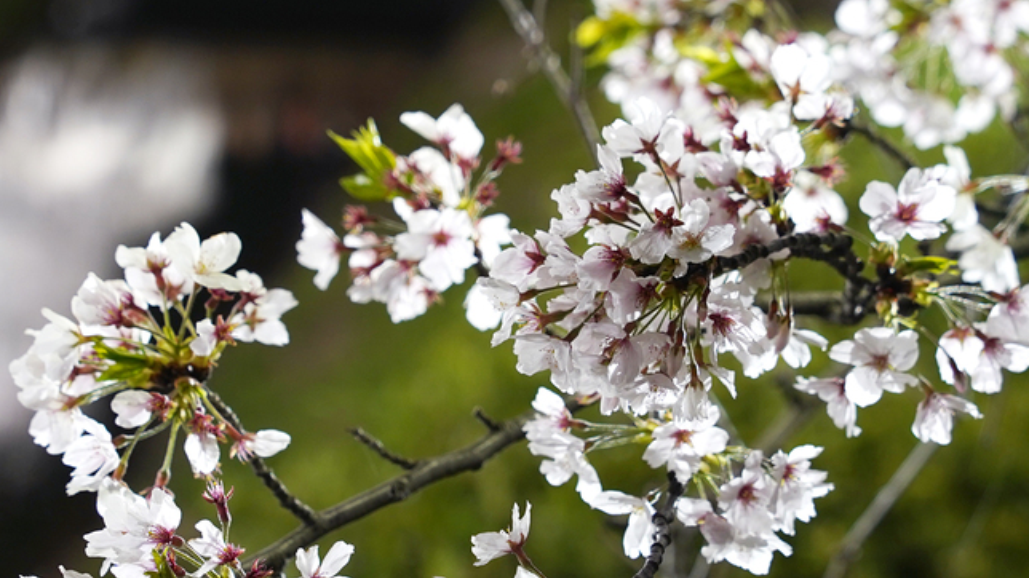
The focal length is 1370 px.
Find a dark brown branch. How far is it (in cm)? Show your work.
Position in the image: (395, 489)
Edges: (254, 559), (532, 415)
Apparent size = sqrt((532 - 254)**2 + (559 - 415)**2) = 313 px
Actual size ~ 10.9 cm
Depth = focal length * actual size / apparent size = 1370 * 10.9 / 313 = 47.7 cm
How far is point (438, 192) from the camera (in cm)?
54.3
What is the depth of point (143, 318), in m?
0.453
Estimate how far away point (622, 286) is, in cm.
40.2
